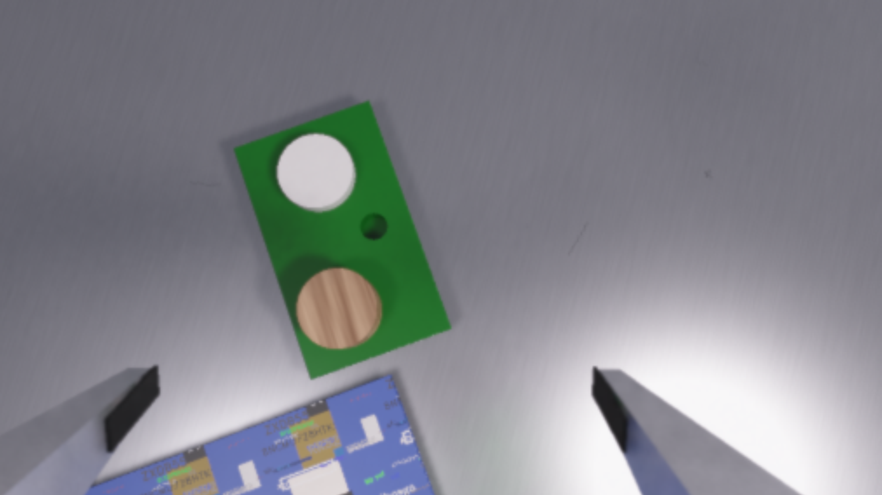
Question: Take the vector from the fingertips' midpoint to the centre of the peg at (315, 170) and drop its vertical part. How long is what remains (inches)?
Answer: 3 inches

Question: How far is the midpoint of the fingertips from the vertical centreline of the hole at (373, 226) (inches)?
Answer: 2 inches

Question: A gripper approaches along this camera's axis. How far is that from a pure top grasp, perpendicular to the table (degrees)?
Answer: 7 degrees

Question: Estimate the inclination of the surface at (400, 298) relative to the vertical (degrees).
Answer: 90 degrees

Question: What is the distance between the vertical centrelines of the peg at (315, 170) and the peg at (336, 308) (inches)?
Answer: 2 inches

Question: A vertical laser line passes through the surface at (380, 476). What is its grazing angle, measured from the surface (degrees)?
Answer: 90 degrees

